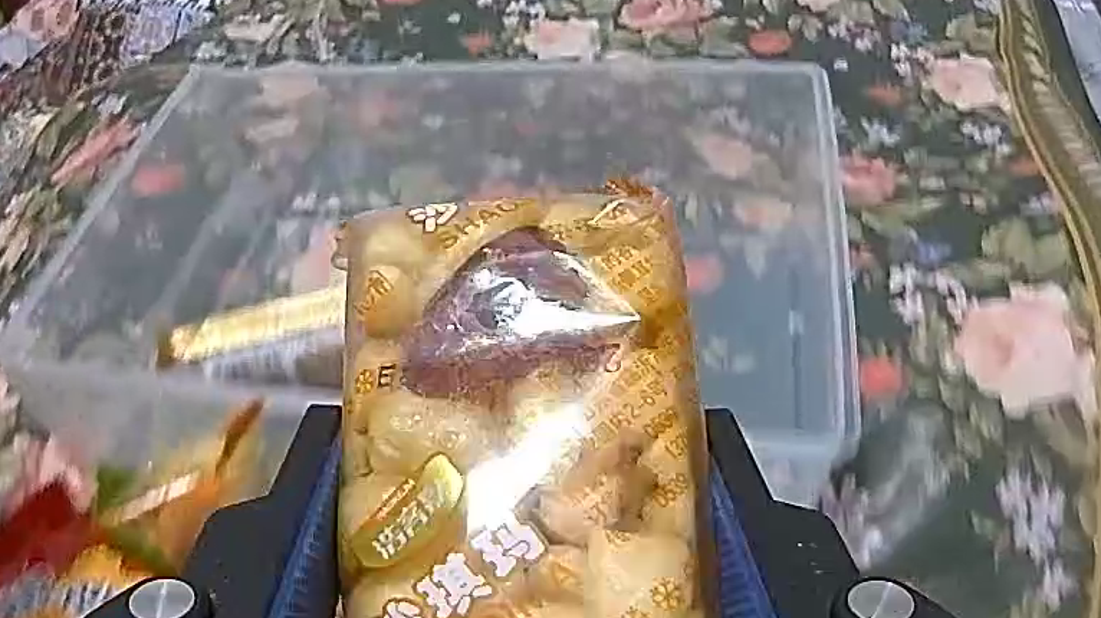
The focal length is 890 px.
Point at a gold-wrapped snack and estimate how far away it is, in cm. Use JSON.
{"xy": [525, 572], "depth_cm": 9.5}
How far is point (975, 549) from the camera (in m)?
0.23
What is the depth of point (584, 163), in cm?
34.3
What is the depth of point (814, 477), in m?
0.20
